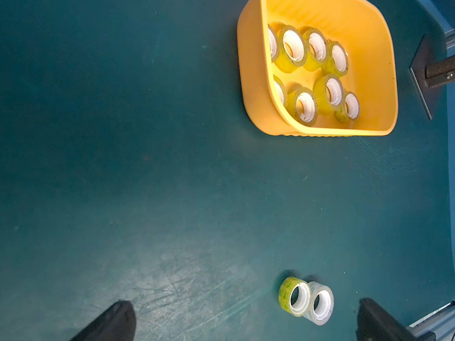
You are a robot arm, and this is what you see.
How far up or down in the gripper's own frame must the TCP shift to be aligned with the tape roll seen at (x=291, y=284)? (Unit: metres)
It's 0.149 metres down in the gripper's frame.

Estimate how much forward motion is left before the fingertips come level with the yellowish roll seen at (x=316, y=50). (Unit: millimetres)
Around 288 millimetres forward.

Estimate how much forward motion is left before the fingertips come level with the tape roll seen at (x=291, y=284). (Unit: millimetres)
Around 122 millimetres forward.

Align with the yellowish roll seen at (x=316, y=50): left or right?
I'd say right.

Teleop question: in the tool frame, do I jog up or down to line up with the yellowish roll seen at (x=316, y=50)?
The gripper should go up.

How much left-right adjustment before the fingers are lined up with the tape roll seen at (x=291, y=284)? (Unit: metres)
Should be 0.054 metres right.

